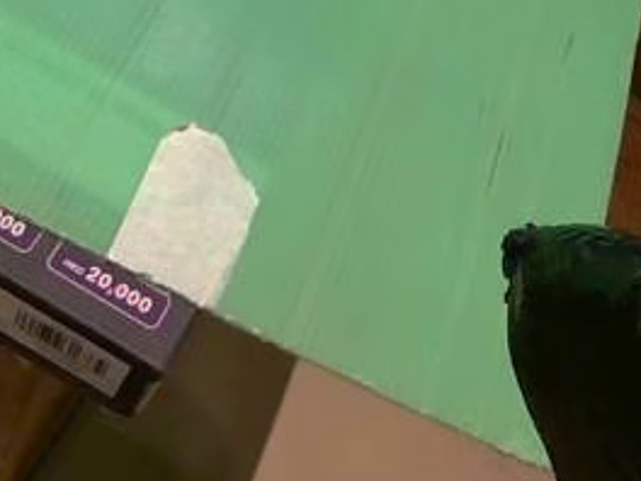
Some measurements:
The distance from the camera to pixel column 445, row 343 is 28.3 cm.
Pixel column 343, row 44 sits 32.3 cm from the camera.
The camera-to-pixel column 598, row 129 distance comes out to 34.0 cm.
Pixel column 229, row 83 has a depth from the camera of 30.0 cm.
